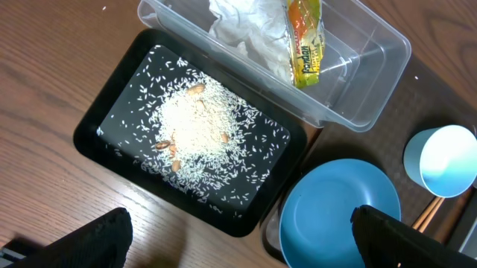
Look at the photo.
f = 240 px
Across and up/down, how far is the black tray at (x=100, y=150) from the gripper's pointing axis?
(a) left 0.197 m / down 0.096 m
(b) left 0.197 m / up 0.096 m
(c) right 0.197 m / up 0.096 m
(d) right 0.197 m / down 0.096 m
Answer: (a) left 0.197 m / down 0.096 m
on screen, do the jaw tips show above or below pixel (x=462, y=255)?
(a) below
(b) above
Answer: (b) above
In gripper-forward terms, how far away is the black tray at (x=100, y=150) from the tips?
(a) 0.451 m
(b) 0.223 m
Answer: (b) 0.223 m
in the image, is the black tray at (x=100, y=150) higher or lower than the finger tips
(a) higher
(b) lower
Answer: (a) higher
